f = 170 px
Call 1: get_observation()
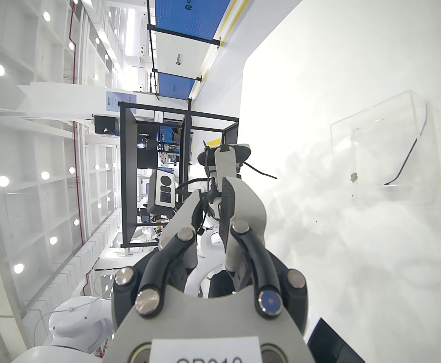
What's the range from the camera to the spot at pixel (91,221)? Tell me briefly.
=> 420 cm.
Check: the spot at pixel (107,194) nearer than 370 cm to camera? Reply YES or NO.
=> NO
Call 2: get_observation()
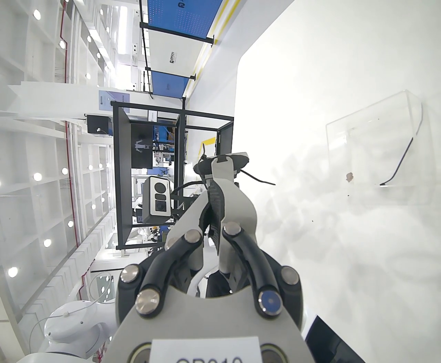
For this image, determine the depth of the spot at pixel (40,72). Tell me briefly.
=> 278 cm or so.
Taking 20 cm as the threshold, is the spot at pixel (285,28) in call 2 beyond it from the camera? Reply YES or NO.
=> YES
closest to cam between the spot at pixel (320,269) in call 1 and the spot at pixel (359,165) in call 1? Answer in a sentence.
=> It looks like the spot at pixel (359,165) in call 1 is nearer.
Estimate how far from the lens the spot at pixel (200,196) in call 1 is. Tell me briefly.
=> 12 cm from the camera.
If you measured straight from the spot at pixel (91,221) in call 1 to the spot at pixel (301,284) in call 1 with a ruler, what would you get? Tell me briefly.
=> Close to 535 cm.
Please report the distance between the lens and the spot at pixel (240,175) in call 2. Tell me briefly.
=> Looks like 57 cm.
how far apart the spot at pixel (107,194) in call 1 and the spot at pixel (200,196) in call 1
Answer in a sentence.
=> I'd say 587 cm.
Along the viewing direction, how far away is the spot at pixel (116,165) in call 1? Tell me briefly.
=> Estimated at 512 cm.
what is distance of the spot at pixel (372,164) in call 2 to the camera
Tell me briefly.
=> Looks like 20 cm.
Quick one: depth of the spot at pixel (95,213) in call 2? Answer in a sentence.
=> The depth is 467 cm.
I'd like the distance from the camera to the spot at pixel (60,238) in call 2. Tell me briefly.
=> About 350 cm from the camera.
